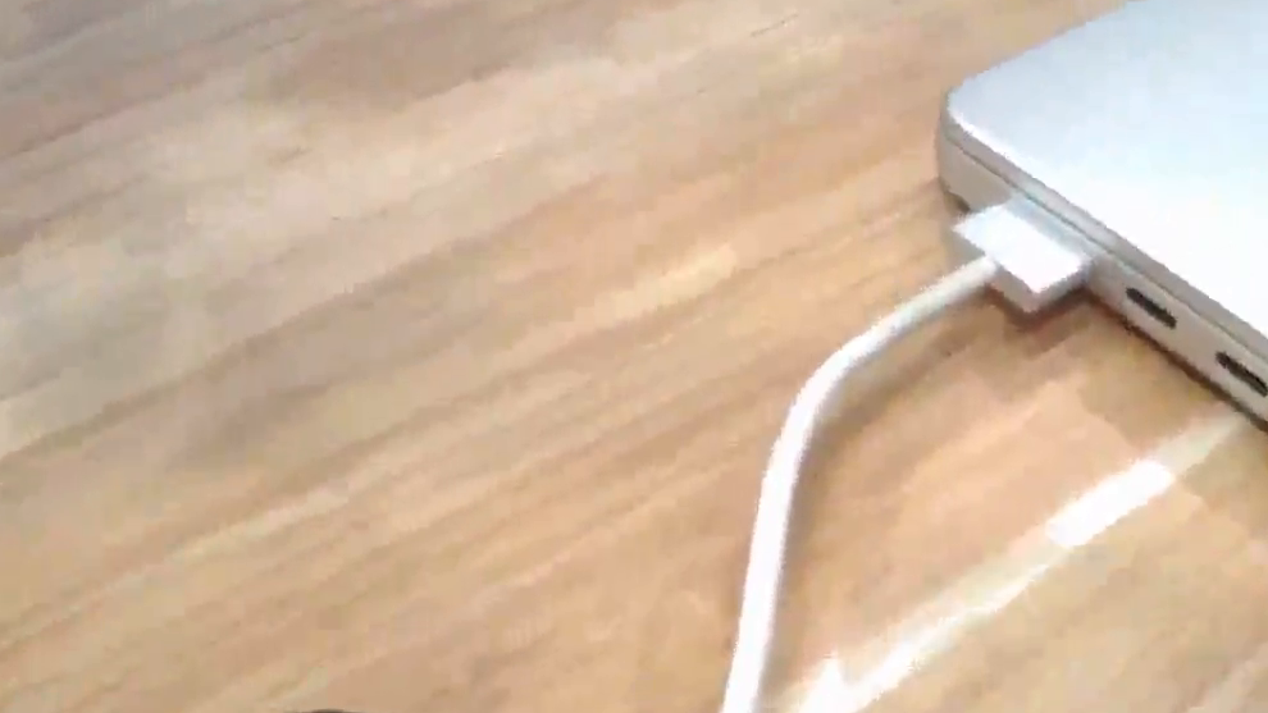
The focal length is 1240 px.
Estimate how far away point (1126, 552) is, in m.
0.15
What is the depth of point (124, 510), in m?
0.16
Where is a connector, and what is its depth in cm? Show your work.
Location: (1036, 260)
Edges: (970, 215), (1071, 293)
Apparent span = √((1071 - 970)² + (293 - 215)²) = 128 px
Real span ≈ 1.8 cm
Distance from the camera = focal length · real span / apparent span = 1240 · 1.8 / 128 = 17.4 cm
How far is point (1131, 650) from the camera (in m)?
0.14
